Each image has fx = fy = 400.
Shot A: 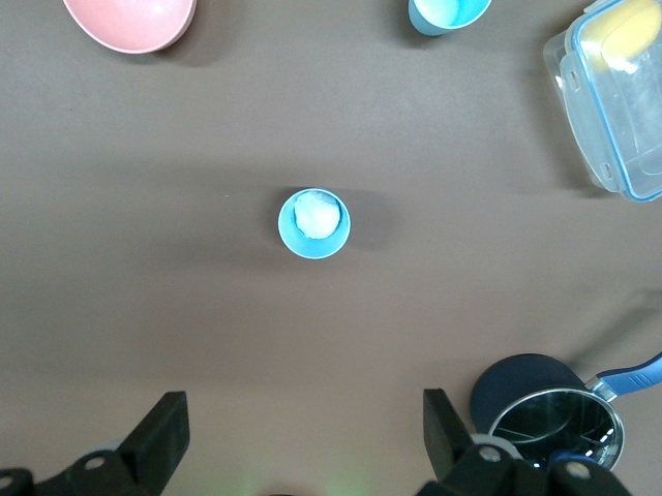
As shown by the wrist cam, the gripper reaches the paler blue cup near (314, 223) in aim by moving up.
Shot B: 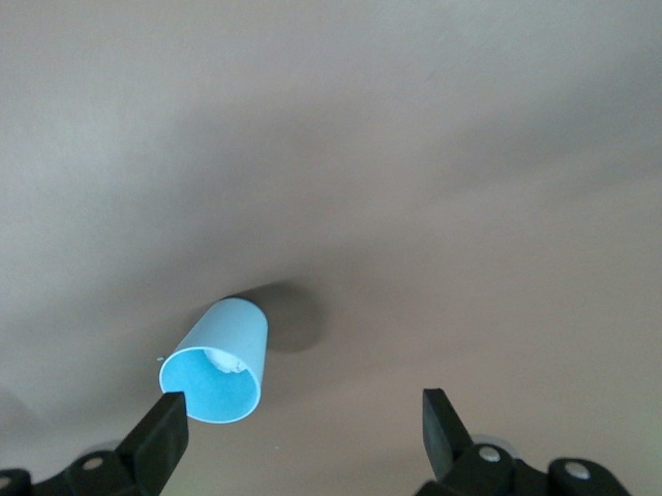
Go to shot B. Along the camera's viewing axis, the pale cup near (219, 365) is 33.4 cm out.
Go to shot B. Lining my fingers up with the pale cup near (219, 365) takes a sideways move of 8.3 cm to the left.
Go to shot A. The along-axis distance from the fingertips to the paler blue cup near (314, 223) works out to 34.0 cm.
